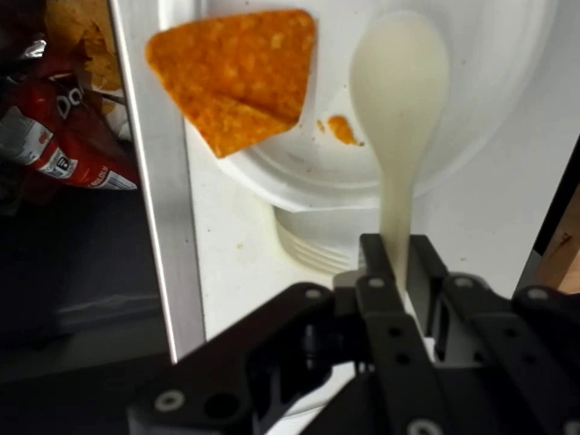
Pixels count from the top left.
What distance separates the spot at pixel (x=513, y=251) from the tortilla chip near (x=241, y=66)? Roughly is fine.
About 203 millimeters

What depth does the camera see the tortilla chip near (x=241, y=66) at? Roughly is fine.
About 151 millimeters

Which object, the spoon near (x=400, y=90) or the spot at pixel (x=222, y=263), has more distance to the camera?
The spot at pixel (x=222, y=263)

Which of these is closer to the viewer: the plate near (x=484, y=90) or the spot at pixel (x=513, y=251)?
The plate near (x=484, y=90)

